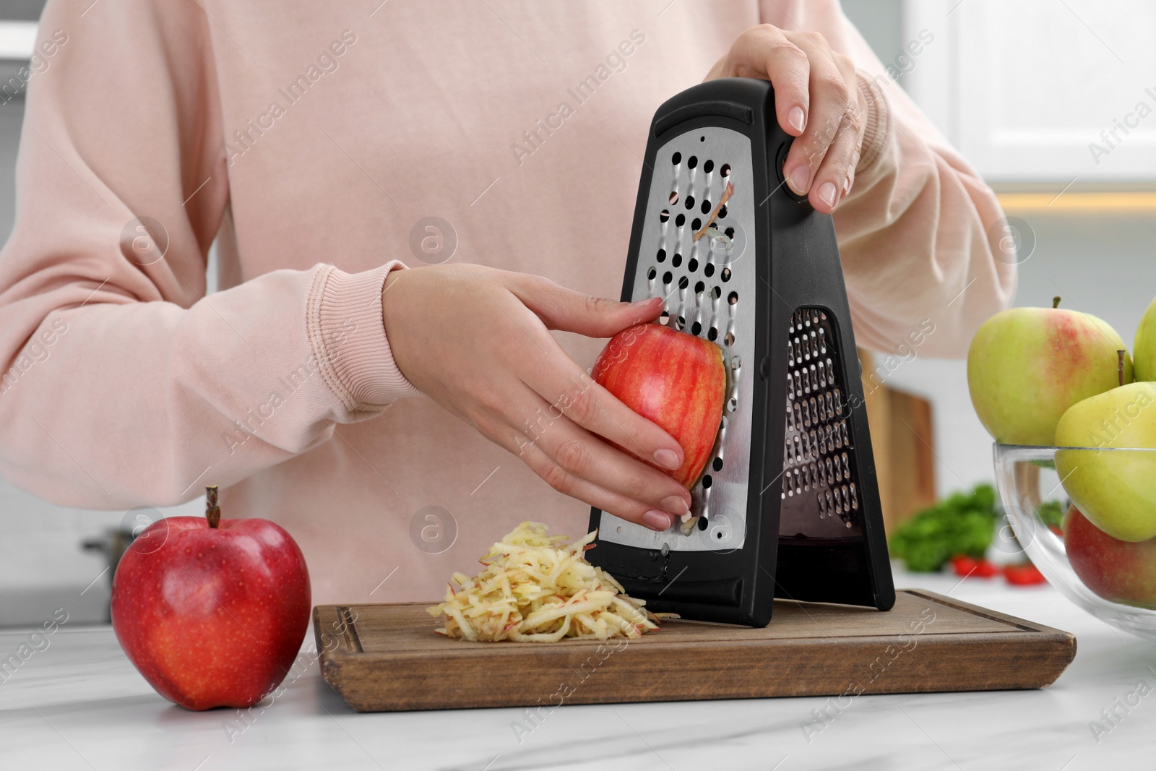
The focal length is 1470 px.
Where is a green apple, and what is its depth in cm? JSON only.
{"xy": [1040, 369], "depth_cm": 66.8}
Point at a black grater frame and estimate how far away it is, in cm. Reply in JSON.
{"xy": [772, 319], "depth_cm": 63.6}
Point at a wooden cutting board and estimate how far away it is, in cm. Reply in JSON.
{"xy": [689, 659], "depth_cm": 57.7}
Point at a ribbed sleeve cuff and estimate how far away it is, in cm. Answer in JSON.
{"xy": [354, 337], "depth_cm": 66.3}
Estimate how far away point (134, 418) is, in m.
0.716
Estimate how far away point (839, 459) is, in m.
0.686
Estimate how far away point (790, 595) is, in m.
0.712
